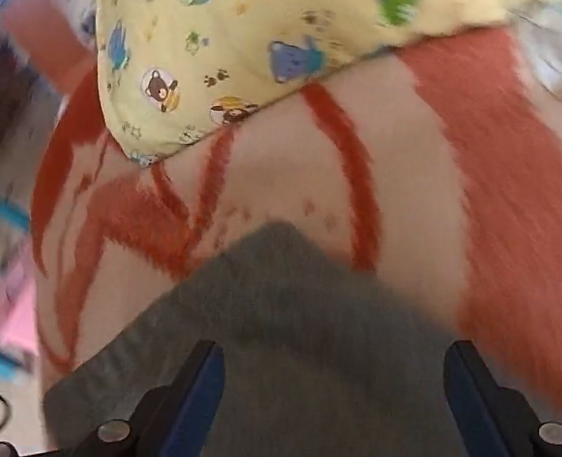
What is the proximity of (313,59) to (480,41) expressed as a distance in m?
0.09

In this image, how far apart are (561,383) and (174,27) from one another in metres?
0.27

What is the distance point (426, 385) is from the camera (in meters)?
0.14

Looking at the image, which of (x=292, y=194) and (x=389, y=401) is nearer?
(x=389, y=401)

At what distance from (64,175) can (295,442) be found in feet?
1.43

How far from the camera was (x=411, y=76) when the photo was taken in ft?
0.71

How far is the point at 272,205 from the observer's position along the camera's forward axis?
258mm

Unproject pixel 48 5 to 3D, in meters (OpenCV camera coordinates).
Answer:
(-1.012, -0.931, 1.463)

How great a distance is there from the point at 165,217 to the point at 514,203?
0.743 ft

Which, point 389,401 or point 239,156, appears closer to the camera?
point 389,401

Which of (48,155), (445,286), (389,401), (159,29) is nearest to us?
(389,401)

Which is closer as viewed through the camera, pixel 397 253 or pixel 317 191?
pixel 397 253

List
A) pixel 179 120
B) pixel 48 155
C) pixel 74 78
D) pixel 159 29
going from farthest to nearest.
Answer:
pixel 74 78
pixel 48 155
pixel 179 120
pixel 159 29

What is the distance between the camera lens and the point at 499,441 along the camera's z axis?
6.8 centimetres

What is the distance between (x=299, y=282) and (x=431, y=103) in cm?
11.7

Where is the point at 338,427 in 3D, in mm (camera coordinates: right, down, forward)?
(20, 73, 146)

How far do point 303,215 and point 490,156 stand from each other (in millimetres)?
107

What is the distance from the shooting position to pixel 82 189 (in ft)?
1.35

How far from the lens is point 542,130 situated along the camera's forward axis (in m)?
0.17

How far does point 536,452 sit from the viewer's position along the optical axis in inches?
2.47

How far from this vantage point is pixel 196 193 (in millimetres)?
289

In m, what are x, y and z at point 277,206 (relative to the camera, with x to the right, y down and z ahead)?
(-0.002, -0.013, 0.256)

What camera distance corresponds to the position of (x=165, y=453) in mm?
73
